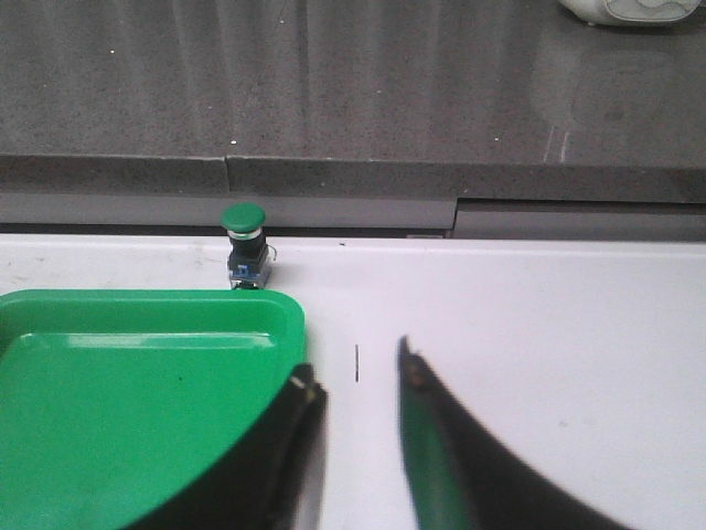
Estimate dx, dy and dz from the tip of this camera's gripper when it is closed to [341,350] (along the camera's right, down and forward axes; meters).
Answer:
(-0.010, 0.049, 0.330)

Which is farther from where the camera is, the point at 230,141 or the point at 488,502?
the point at 230,141

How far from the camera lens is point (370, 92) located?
2.070ft

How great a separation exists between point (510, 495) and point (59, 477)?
0.356 meters

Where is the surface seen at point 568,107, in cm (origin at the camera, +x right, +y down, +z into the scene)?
(24.3, -16.0, 60.7)

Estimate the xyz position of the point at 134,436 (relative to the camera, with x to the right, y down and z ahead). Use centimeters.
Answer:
(-14.8, 12.7, 37.8)

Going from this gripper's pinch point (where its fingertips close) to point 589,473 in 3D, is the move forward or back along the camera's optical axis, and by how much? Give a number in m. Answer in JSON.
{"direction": "back", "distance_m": 0.044}

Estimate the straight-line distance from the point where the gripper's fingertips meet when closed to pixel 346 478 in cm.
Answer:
27.1

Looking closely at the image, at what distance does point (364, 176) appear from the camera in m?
0.514

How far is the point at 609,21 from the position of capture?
819 millimetres

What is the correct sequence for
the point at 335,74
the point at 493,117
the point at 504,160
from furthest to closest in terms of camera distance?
the point at 335,74 > the point at 493,117 > the point at 504,160

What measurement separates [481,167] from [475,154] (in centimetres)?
1.9

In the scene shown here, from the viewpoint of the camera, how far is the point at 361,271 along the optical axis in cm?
52.7

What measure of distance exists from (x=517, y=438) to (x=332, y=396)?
1.112ft

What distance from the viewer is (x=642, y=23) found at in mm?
814

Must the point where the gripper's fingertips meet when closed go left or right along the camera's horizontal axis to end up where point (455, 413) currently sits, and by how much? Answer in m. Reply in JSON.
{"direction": "right", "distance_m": 0.021}

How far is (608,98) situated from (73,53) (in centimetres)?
66.1

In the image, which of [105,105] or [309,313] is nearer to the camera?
[309,313]

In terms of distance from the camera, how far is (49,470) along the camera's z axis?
0.357m

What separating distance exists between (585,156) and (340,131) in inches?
9.34

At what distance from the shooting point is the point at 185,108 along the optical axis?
1.915 ft

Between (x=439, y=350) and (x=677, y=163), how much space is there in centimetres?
29.0

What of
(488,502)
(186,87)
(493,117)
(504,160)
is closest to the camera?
(488,502)

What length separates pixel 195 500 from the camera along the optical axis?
76 mm

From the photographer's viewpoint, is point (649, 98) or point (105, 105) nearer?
point (105, 105)

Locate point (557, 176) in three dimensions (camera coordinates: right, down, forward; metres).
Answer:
(0.195, -0.071, 0.512)

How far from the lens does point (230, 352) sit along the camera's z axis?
43.9cm
